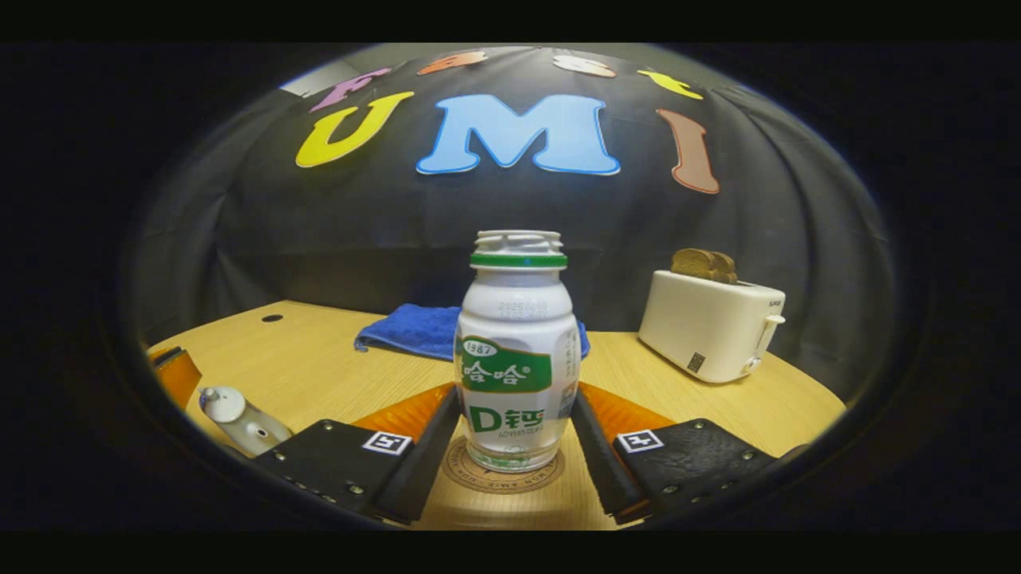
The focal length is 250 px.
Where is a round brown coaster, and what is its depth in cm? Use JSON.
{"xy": [487, 481], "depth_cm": 11.9}
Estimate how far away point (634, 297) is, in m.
0.495
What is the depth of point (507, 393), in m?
0.101
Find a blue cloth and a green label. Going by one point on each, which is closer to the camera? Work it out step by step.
Blue cloth: at (416, 329), depth ≈ 37.4 cm
Green label: at (501, 369), depth ≈ 9.9 cm
Depths: 9.9 < 37.4
Closer to the camera: green label
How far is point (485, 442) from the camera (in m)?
0.115
